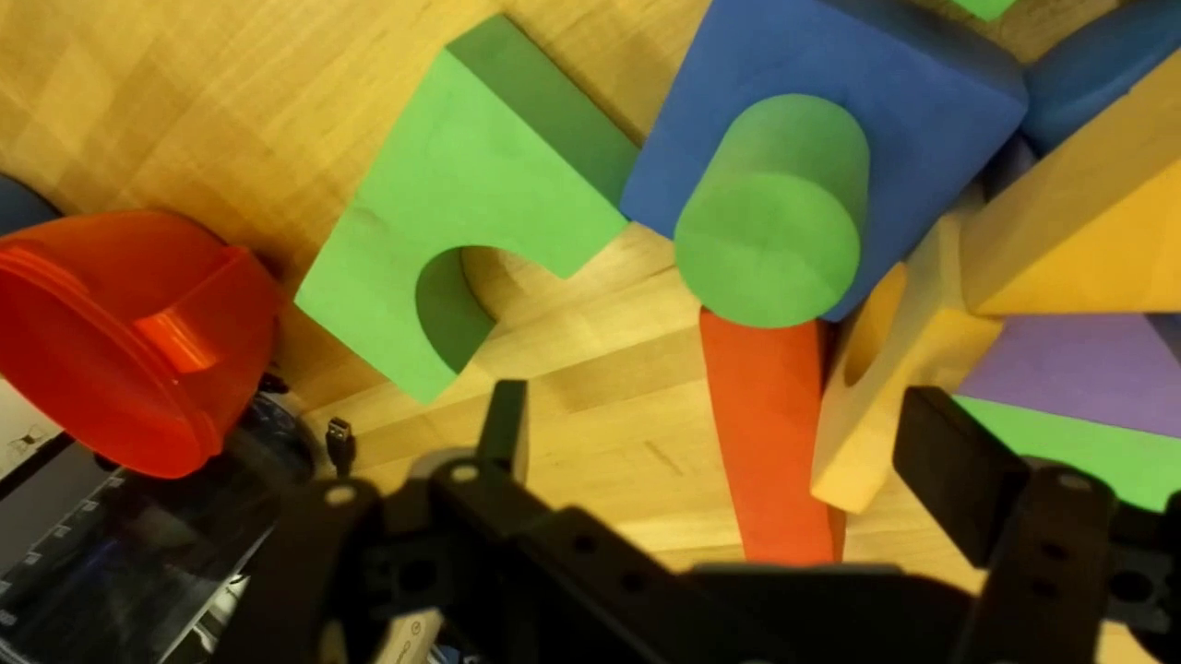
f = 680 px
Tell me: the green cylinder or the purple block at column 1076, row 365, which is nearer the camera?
the green cylinder
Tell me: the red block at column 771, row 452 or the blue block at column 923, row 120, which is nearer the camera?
the blue block
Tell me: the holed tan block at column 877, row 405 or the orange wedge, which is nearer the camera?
the orange wedge
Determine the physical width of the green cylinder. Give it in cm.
3.6 cm
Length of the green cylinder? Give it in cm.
5.6 cm
